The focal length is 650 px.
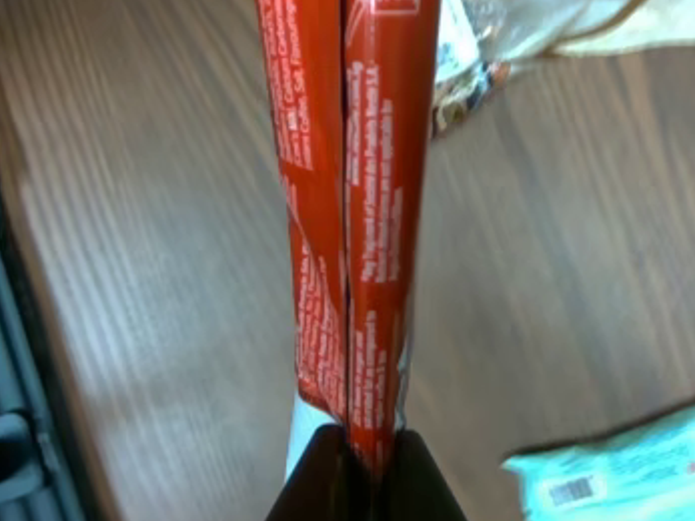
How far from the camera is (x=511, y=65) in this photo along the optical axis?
0.338 meters

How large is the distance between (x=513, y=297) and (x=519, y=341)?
23mm

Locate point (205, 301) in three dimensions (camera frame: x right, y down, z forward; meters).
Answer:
(-0.081, 0.023, 0.378)

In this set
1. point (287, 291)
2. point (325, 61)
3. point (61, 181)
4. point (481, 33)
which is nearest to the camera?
point (325, 61)

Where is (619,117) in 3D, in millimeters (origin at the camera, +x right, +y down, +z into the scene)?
(142, -75, 329)

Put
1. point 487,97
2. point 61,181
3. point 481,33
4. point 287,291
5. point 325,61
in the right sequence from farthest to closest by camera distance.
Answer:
point 61,181 > point 287,291 > point 487,97 > point 481,33 > point 325,61

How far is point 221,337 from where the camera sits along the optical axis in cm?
37.6

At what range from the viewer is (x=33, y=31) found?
402 mm

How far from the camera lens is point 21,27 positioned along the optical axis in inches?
15.91

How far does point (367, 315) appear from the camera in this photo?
0.078m

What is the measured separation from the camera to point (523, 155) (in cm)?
34.0

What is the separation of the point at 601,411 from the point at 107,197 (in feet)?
0.994

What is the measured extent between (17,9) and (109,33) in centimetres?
6.7

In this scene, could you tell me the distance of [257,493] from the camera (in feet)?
1.221

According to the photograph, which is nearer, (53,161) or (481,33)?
(481,33)

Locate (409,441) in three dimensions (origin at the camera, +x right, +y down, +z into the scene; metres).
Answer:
(0.008, 0.024, 0.087)

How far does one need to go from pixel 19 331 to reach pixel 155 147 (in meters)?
0.133

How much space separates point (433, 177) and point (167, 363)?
186 millimetres

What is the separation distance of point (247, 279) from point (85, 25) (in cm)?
18.7

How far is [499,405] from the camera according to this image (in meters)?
0.344

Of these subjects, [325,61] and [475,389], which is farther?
[475,389]

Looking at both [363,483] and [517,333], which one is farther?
[517,333]

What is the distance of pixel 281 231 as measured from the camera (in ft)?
1.209
